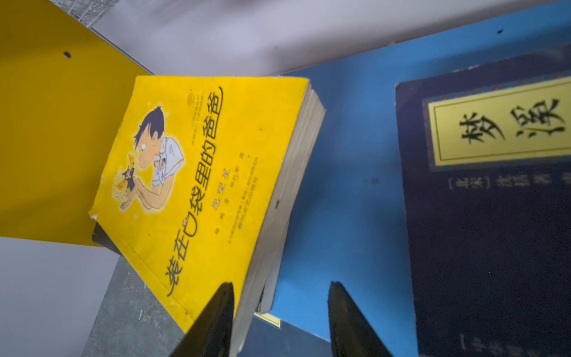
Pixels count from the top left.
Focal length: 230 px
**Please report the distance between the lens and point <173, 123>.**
17.6 cm

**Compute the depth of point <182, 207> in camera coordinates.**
15.1 cm

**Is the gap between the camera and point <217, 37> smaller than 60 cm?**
yes

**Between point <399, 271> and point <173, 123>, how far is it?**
18.3 cm

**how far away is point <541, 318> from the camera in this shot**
8.5 cm

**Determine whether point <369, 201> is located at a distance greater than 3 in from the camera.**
yes

